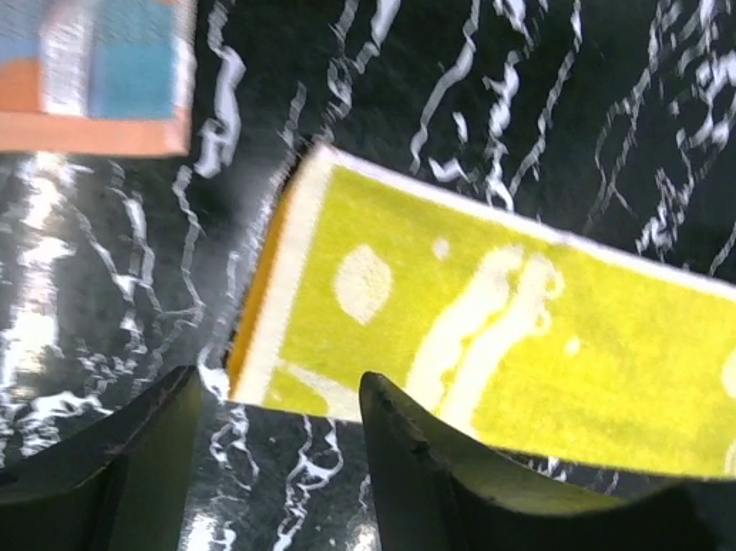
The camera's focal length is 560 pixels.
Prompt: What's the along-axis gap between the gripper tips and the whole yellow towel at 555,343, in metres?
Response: roughly 0.102 m

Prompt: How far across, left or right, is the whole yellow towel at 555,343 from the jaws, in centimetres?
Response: 14.9 cm right

